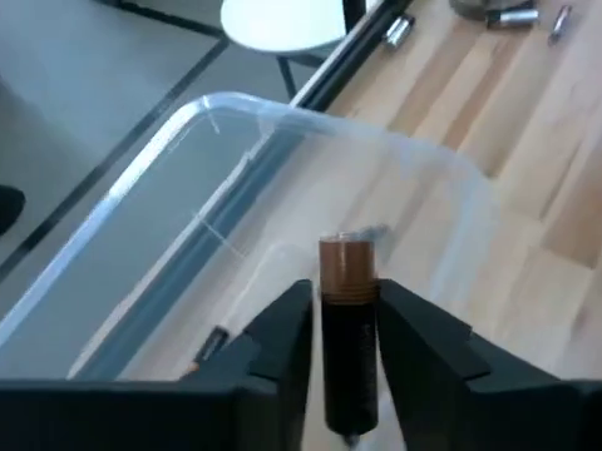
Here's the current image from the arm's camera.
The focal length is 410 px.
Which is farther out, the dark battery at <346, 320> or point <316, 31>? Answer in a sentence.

Of the pair the dark battery at <346, 320> and point <316, 31>, the one farther out is point <316, 31>.

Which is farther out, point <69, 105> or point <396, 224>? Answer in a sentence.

Of the pair point <69, 105> and point <396, 224>, the one farther out is point <69, 105>.

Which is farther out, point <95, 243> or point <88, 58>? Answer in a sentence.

Of the pair point <95, 243> and point <88, 58>, the one farther out is point <88, 58>.

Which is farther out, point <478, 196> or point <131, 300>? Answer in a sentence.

Of the pair point <478, 196> and point <131, 300>, the one farther out is point <131, 300>.

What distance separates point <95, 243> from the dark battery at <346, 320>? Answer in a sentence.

The estimated distance from the dark battery at <346, 320> to point <95, 243> is 17.5 cm.

